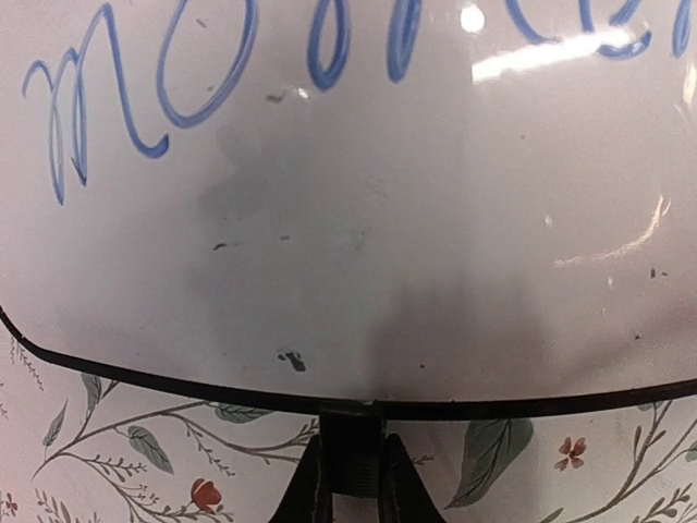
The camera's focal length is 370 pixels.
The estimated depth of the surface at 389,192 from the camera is 6.7 cm.
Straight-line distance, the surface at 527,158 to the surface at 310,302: 5.1 cm.
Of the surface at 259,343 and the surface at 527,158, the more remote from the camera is the surface at 259,343.
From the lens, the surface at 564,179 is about 6.1 cm away.
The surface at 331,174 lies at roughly 6.7 cm from the camera.
